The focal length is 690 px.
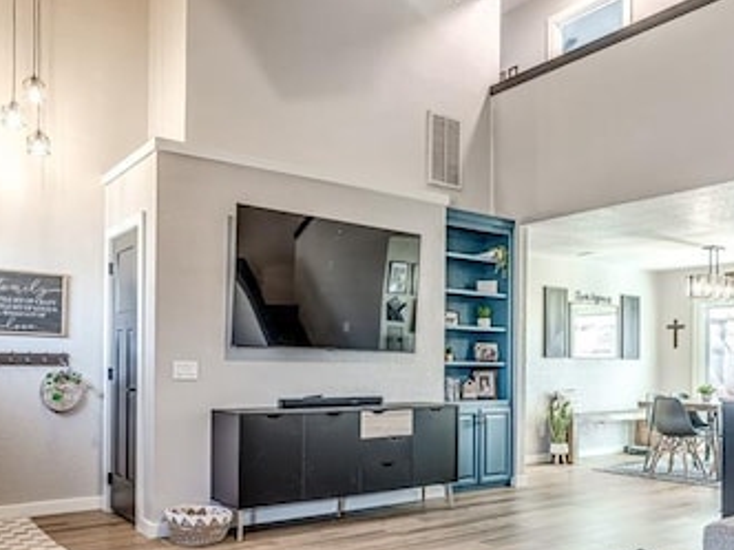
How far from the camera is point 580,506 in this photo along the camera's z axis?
5.69 metres

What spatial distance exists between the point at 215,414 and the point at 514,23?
568 centimetres

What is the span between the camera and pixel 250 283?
486cm

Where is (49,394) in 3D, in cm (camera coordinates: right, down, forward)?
(-241, 90, 499)

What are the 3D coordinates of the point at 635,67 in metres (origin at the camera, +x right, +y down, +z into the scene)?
(2.12, -1.62, 6.07)

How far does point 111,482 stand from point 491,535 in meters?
2.90

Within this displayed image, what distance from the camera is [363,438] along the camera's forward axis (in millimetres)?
4984

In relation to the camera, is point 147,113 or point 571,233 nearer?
point 147,113

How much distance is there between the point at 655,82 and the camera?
5.92 metres

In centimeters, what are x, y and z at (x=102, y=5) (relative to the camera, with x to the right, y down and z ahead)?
(-210, -209, 562)

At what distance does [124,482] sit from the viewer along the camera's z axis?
486 cm

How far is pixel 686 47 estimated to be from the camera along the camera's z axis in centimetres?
576

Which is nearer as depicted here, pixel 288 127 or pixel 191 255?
pixel 191 255

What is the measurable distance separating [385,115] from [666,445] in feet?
18.5

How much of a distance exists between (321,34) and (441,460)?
361cm

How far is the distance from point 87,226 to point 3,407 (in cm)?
154

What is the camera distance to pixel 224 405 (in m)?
4.74

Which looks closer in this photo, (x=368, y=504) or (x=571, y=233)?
(x=368, y=504)

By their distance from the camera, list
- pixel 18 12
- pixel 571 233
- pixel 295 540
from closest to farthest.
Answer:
pixel 295 540
pixel 18 12
pixel 571 233

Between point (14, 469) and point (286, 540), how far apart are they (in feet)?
7.14

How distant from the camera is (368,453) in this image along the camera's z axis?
500cm

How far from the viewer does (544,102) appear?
6.76 m

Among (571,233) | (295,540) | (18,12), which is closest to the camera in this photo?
(295,540)
